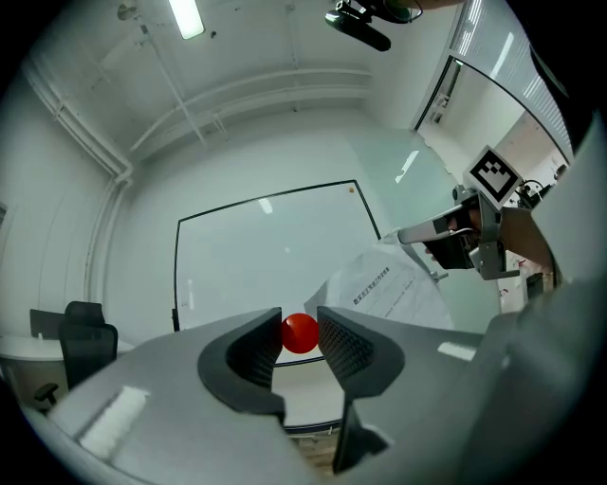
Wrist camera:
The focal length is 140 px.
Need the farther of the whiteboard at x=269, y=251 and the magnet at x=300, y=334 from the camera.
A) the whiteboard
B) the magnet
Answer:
A
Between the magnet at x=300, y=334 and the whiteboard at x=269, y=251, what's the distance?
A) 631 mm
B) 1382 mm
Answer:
A
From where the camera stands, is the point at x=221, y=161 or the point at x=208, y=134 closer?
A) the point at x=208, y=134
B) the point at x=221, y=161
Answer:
B
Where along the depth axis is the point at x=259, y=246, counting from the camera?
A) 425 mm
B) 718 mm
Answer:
B
